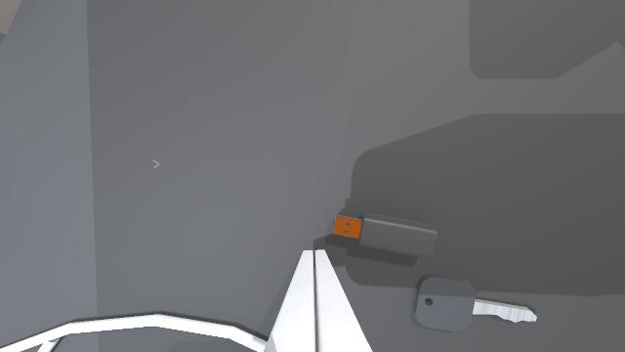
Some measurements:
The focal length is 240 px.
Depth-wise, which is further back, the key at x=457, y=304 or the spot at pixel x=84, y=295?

The spot at pixel x=84, y=295.

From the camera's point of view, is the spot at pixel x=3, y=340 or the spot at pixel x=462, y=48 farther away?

The spot at pixel x=3, y=340.

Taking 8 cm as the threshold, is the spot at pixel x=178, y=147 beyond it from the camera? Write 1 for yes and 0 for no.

1

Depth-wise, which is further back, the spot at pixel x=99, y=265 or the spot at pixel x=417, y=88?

The spot at pixel x=99, y=265.

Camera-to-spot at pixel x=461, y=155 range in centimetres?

10.9 cm.

